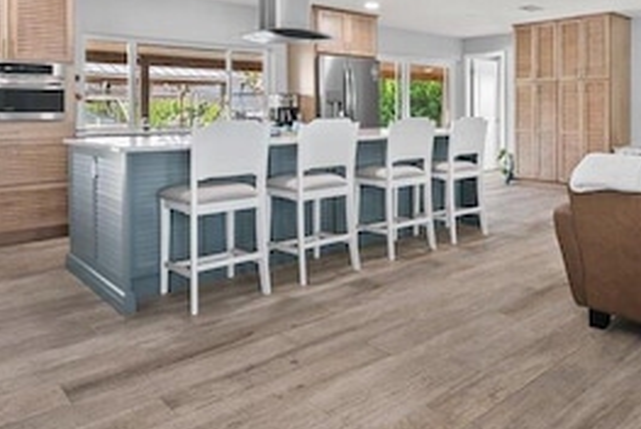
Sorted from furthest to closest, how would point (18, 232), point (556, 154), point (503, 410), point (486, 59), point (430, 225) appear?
point (486, 59) → point (556, 154) → point (18, 232) → point (430, 225) → point (503, 410)

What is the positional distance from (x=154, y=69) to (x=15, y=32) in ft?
5.99

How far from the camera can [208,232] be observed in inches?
163

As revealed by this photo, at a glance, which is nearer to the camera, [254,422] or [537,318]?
[254,422]

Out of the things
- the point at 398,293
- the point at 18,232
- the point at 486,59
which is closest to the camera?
the point at 398,293

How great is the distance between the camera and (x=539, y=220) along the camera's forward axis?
550cm

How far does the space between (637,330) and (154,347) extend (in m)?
2.43

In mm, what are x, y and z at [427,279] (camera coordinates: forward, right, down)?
(3847, 779, 411)

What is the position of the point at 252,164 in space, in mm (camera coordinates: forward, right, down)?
(3636, -365, -348)

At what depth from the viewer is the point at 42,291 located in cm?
419

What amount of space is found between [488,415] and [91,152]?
313 centimetres

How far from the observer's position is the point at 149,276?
3963 mm

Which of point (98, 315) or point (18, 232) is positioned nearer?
point (98, 315)

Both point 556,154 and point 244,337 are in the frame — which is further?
point 556,154

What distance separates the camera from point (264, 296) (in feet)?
12.4

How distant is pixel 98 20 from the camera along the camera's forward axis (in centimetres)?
661

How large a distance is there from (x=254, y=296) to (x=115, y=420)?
1.41 m

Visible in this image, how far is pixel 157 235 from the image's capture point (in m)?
3.93

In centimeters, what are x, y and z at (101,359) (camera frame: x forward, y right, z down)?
(303, -93, 61)

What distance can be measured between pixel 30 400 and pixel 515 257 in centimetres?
305

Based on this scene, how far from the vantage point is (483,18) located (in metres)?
7.44

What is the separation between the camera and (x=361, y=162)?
481 cm

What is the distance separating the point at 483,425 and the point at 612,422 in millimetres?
480
